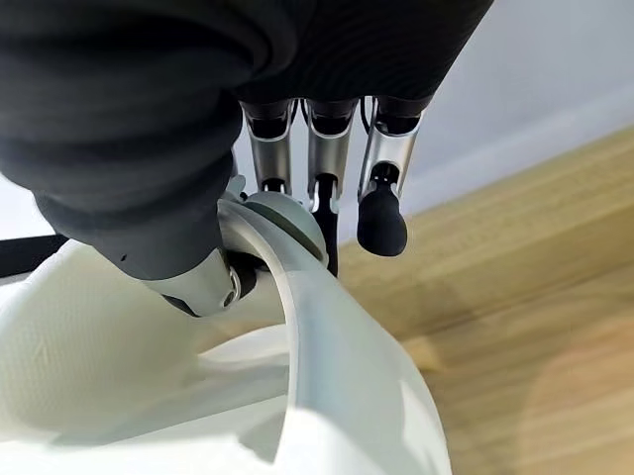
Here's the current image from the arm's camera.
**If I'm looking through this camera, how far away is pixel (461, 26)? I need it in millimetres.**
Roughly 66 mm from the viewpoint.

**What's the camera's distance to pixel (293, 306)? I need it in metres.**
Its depth is about 0.085 m.

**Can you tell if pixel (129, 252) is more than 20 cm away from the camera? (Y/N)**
N

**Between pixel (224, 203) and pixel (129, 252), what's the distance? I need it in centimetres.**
Approximately 3.8 cm.

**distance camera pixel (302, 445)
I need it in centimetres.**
It's 6.4 cm away.

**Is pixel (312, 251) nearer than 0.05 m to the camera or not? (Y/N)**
N

